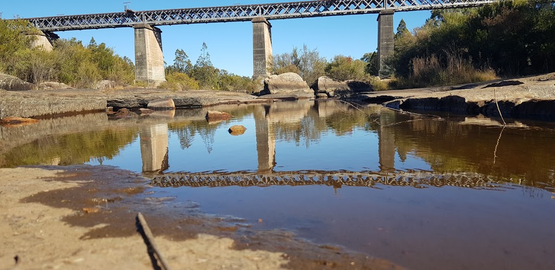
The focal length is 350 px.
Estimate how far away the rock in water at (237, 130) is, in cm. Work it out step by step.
Edge pixels: (227, 130), (246, 130)
True size ≈ 30.7 cm
Apparent size = 246 - 227 = 19 px
Depth = focal length · true size / apparent size = 350 · 30.7 / 19 = 565.5 cm
